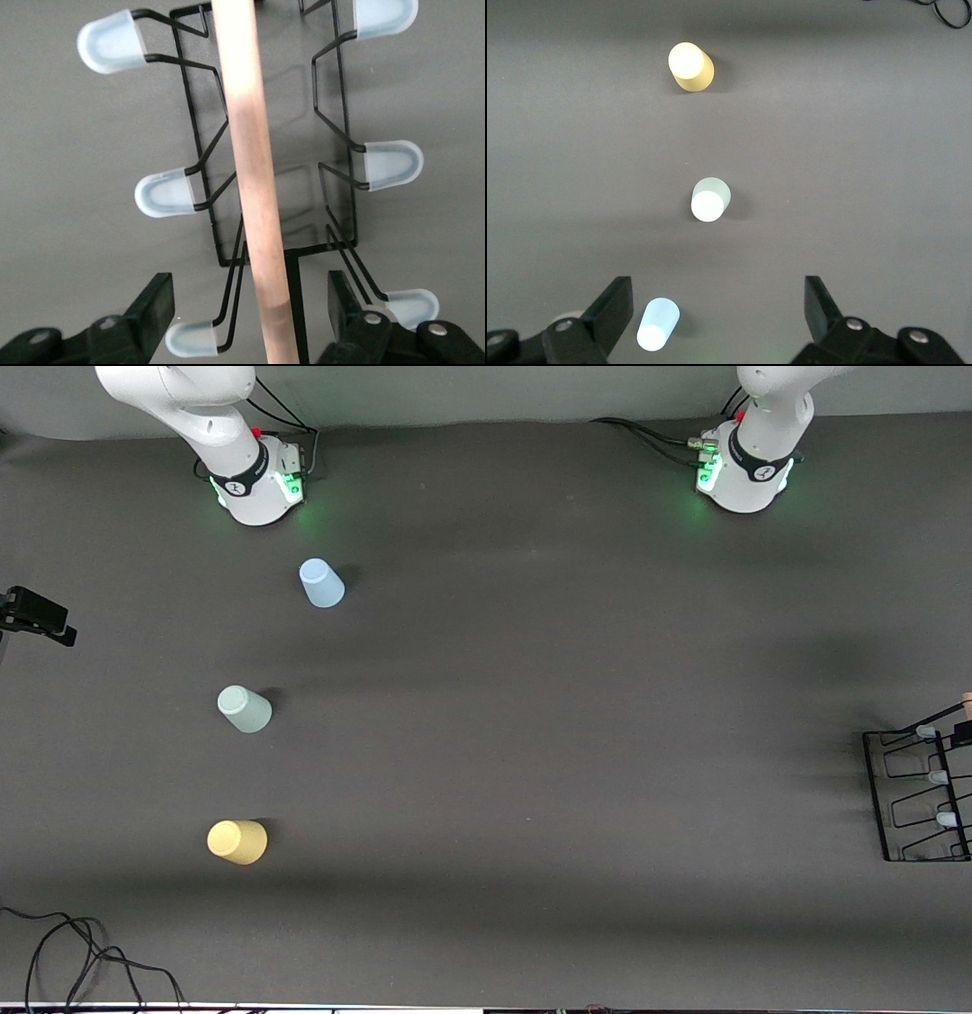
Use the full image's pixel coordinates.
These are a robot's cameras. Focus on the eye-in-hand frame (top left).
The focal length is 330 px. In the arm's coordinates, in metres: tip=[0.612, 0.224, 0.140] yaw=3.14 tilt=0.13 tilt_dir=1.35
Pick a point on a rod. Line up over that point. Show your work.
Rod: at (253, 163)
Spot straight below the gripper: (264, 210)
Gap right in the picture ≈ 0.007 m, ignoring height (the point only appears left of the landing spot because of the viewpoint)
Gap up in the picture ≈ 0.075 m
Picture right, in the arm's axes = (cos(yaw), sin(yaw)) = (cos(3.14), sin(3.14)) = (-1.000, 0.002)
Picture up, in the arm's axes = (-sin(yaw), cos(yaw)) = (-0.002, -1.000)
Move = gap right × picture right + gap up × picture up = 0.007 × (-1.000, 0.002) + 0.075 × (-0.002, -1.000) = (-0.007, -0.075) m
New position = tip + move = (0.612, 0.224) + (-0.007, -0.075) = (0.605, 0.149) m
Distance to move = √((-0.007)² + (-0.075)²) = 0.075 m
Already lined up (within 0.02 m)? 0.075 ≥ 0.02, so no
